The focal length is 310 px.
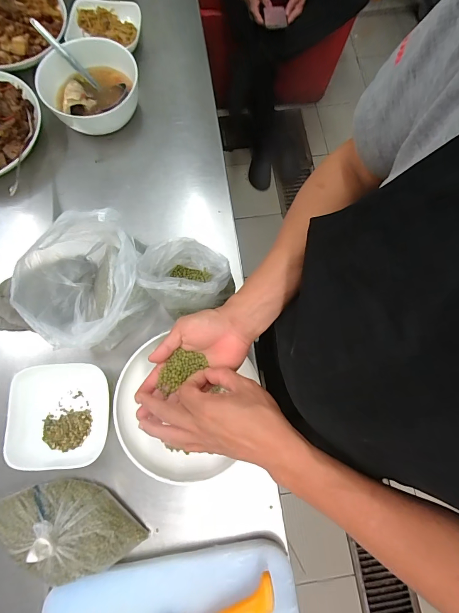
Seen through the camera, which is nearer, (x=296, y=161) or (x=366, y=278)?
(x=366, y=278)

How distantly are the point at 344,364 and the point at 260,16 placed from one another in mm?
1214

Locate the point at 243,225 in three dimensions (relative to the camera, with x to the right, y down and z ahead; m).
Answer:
(0.064, -0.390, 1.500)

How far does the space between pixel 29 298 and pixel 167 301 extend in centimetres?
21.1

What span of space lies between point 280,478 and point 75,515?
1.045ft

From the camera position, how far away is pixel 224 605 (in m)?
0.432

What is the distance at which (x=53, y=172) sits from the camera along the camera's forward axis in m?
0.592

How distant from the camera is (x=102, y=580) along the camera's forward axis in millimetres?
441

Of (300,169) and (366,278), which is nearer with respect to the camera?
(366,278)

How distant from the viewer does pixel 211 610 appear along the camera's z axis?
43.1 cm

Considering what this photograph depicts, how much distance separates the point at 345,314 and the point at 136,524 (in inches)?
17.19

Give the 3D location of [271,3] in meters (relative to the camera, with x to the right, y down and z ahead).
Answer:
(0.134, -0.982, 0.997)

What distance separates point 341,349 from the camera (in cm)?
28.5

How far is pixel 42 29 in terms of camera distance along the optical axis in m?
0.556

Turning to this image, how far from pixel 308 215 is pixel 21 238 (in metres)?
0.507

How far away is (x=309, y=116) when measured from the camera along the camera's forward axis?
5.648 feet

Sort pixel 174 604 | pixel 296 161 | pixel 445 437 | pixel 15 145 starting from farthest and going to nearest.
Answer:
pixel 296 161, pixel 15 145, pixel 174 604, pixel 445 437

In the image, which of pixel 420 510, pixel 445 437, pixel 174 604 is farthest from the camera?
pixel 174 604

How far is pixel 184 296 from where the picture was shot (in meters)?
0.445

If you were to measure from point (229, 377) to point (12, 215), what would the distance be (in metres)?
0.524

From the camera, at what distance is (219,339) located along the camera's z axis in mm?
378

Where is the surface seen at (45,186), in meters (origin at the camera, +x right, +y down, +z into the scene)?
(-0.349, -0.228, 0.584)

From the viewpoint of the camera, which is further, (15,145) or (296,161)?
(296,161)
